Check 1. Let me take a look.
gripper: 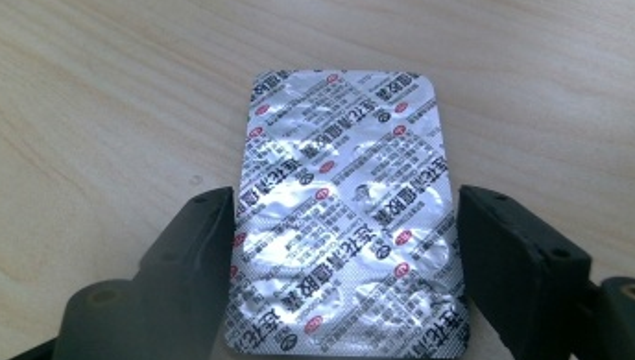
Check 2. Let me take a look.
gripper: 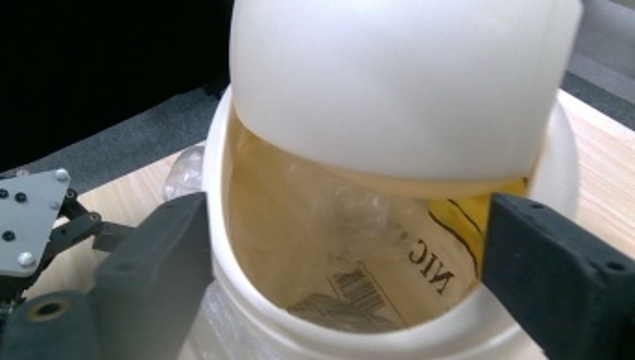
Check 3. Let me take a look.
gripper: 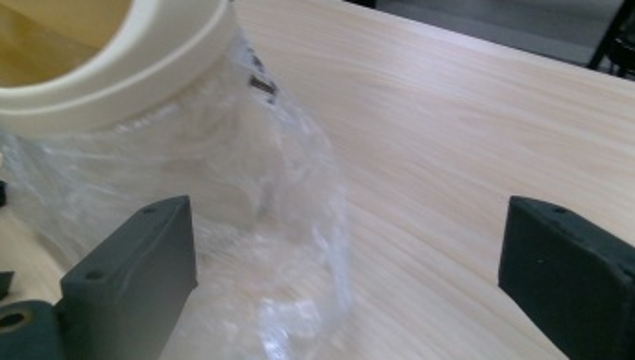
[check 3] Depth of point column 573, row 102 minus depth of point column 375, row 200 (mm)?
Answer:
44
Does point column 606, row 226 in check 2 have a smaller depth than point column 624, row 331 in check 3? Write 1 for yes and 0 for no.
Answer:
0
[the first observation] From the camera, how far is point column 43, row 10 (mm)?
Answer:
165
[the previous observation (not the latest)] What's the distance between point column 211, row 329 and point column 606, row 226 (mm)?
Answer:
298
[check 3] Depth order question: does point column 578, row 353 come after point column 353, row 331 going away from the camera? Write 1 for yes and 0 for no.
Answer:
0
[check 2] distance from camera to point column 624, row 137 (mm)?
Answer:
362
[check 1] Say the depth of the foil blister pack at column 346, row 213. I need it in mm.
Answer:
95
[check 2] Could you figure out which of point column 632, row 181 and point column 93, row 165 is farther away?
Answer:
point column 93, row 165
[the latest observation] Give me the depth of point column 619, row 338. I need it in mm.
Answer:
66
